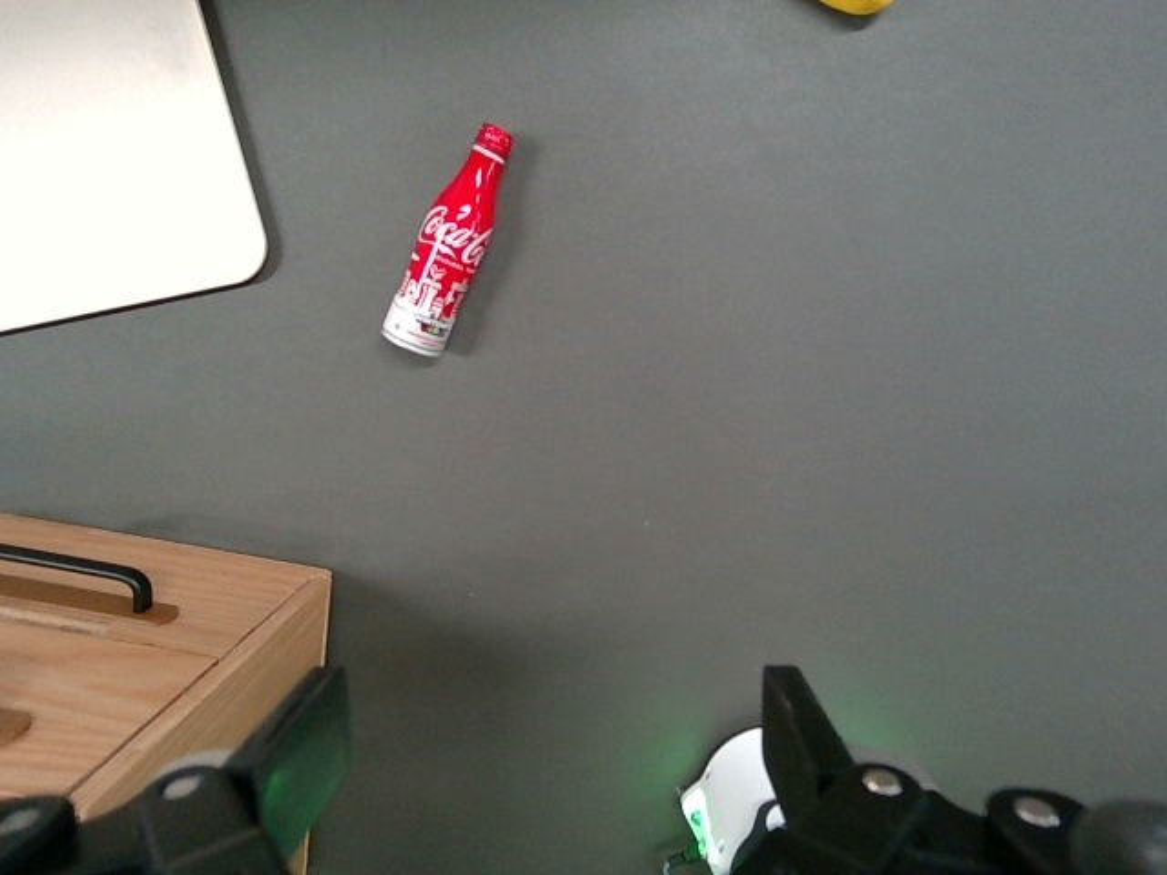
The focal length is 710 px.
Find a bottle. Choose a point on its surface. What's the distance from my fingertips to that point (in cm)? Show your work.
Where the fingertips would meet: at (547, 679), depth ≈ 15.5 cm
Bottle: at (451, 247), depth ≈ 54.5 cm
Ahead = object depth - fingertip depth = 54.5 - 15.5 = 39.0 cm
Right of the fingertips ≈ -9.9 cm
Down from the fingertips ≈ -20.2 cm
Total distance = √(ahead² + right² + down²) = √(39.0² + (-9.9)² + (-20.2)²) = 45.0 cm
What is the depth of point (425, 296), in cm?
55.6
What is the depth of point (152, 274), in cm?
60.4
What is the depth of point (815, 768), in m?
0.104
